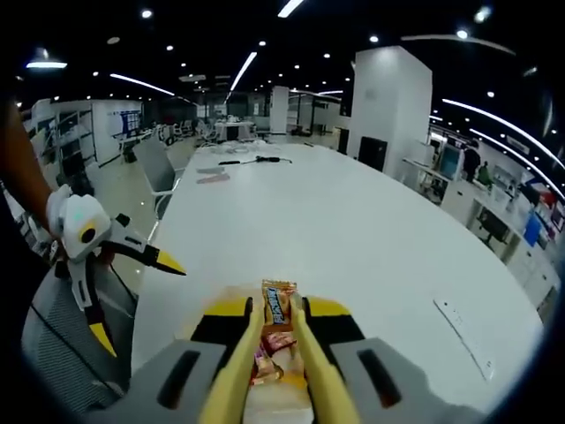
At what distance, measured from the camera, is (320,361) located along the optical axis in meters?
0.052

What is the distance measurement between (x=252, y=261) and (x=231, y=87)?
265.98 inches

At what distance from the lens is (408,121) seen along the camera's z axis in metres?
2.037

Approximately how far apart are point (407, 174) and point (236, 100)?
5779mm

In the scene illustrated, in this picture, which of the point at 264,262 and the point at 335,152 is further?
the point at 335,152

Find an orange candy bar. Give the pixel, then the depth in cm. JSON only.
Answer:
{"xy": [279, 306], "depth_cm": 12.2}

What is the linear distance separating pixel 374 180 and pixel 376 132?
2092 millimetres

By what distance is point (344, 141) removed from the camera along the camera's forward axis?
3.293 metres

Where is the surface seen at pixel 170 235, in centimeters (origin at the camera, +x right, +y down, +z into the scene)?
(-28.1, 4.8, 42.6)

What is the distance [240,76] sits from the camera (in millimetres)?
4519

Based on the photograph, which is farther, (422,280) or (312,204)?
(312,204)

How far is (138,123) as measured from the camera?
4.784 meters

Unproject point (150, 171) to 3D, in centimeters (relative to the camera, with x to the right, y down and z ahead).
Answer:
(-90.7, -32.0, 106.2)

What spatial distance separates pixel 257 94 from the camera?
544.2 centimetres

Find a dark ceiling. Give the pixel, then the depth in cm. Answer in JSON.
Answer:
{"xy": [238, 71], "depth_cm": 418.5}

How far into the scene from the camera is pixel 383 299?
0.299m

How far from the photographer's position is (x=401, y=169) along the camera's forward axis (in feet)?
7.929

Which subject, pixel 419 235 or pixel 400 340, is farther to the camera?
pixel 419 235

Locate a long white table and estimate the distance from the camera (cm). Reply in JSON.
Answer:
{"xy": [371, 238], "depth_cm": 46.7}

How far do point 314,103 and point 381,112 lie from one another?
375.3cm
